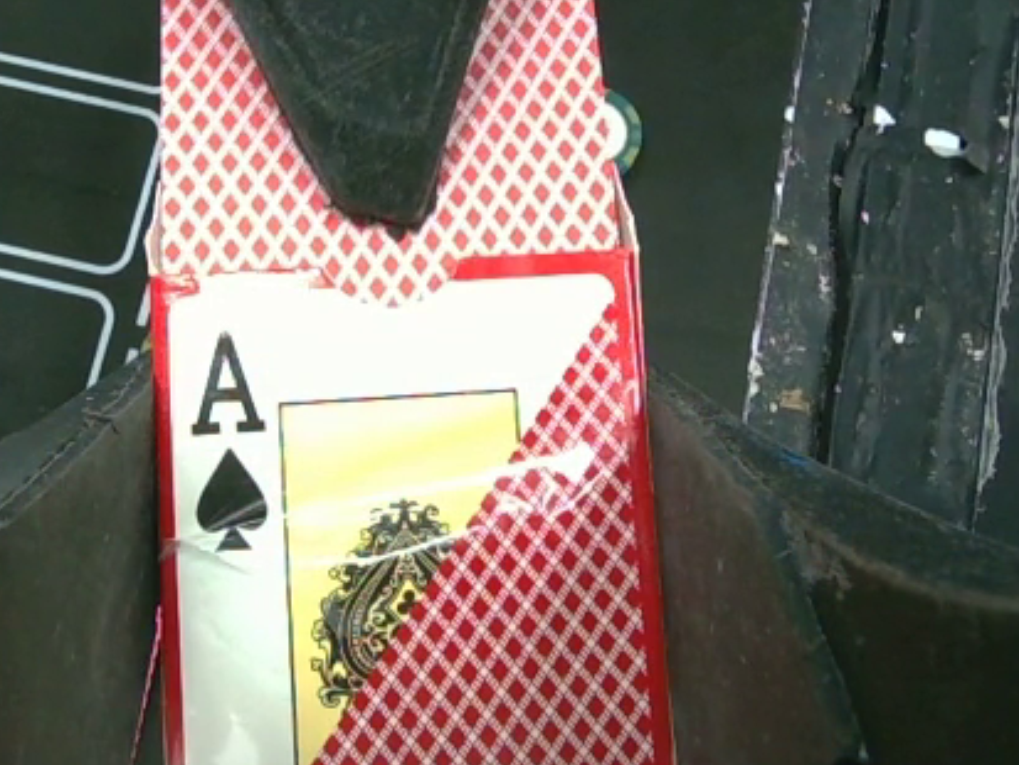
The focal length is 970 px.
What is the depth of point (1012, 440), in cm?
39.7
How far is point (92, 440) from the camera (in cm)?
10.8
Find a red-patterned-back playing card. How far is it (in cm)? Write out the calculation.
Location: (413, 593)
Edges: (162, 411), (643, 394)
Size in the image = √((643 − 162)² + (411 − 394)²) = 481 px
Physical size ≈ 6.2 cm
Distance from the camera = focal length × physical size / size in the image = 970 × 6.2 / 481 = 12.5 cm
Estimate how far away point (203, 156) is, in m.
0.131
